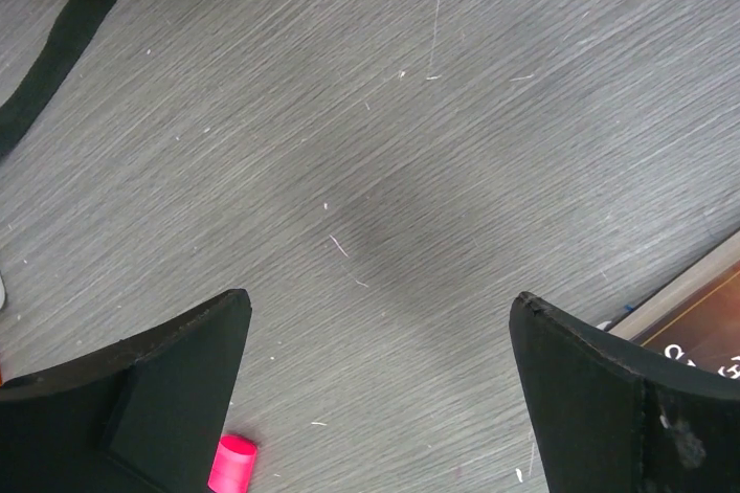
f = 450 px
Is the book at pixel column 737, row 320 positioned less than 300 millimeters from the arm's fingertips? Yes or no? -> Yes.
